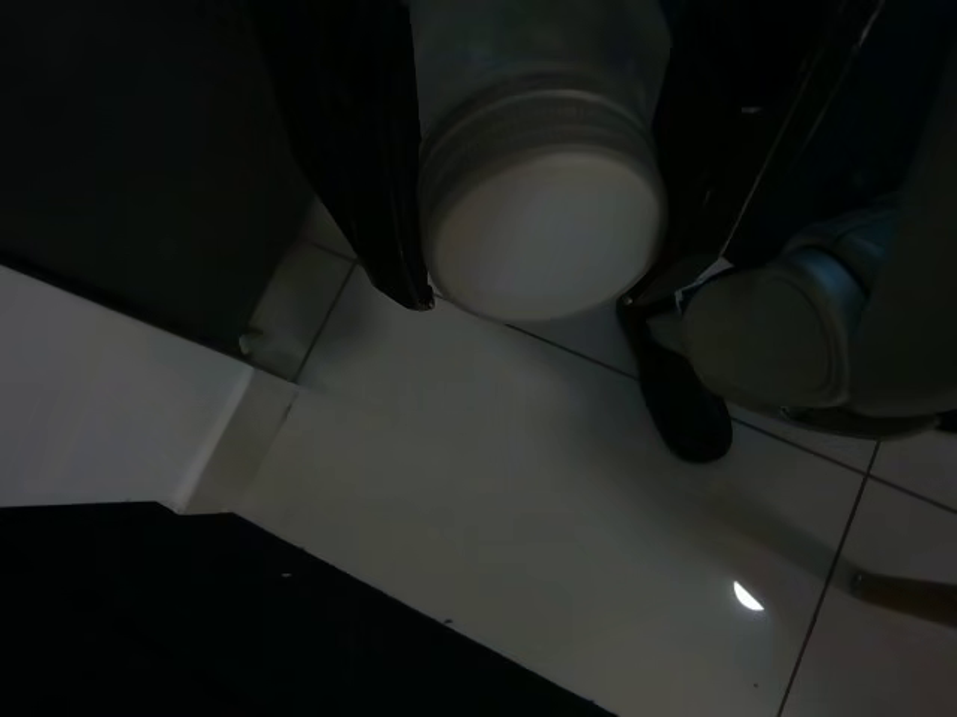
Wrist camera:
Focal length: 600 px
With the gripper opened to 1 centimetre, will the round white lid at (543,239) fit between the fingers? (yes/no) no
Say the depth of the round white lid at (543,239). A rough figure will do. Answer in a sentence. It's roughly 8 centimetres from the lens.
